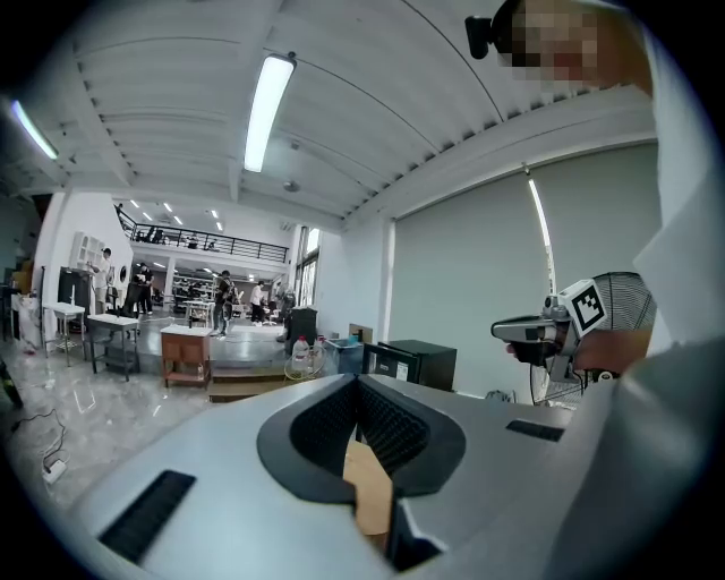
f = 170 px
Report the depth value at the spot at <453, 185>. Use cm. Around 153.4 centimetres.
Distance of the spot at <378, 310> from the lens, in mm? Depth: 2183 millimetres.
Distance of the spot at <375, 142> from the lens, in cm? Close to 138.8 centimetres.
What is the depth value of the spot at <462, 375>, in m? Around 1.405 metres.
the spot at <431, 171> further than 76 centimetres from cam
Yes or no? yes
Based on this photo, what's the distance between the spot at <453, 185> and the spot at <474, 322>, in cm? I get 143.4 centimetres.
